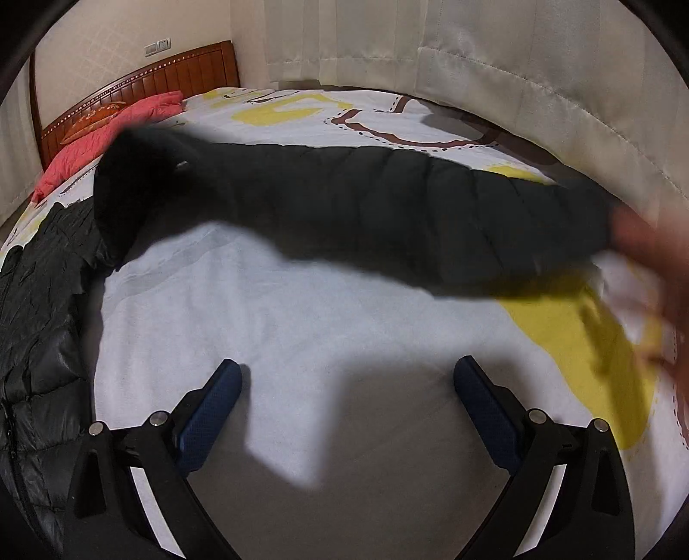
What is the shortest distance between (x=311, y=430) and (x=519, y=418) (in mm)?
72

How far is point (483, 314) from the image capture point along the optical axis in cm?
11.7

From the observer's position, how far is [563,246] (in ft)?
0.42

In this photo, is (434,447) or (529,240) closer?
(434,447)

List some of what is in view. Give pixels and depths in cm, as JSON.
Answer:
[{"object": "blurred sleeve", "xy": [388, 216], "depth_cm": 13.9}]

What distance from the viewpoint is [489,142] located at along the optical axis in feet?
0.93

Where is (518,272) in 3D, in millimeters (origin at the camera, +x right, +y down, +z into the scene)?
(90, -8, 118)

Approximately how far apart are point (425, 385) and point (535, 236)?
11.8 centimetres

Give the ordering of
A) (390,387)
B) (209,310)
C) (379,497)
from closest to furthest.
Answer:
(379,497)
(390,387)
(209,310)

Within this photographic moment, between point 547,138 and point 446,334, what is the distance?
0.28 metres

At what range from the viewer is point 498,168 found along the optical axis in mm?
231

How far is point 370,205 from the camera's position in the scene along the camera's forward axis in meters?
0.15

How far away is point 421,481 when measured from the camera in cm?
7.2

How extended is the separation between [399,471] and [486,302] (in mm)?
91

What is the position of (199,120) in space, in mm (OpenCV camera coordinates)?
(-406, -453, 521)

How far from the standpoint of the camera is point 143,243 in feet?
0.53

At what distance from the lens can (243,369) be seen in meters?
0.10

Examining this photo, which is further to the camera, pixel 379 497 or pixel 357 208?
pixel 357 208
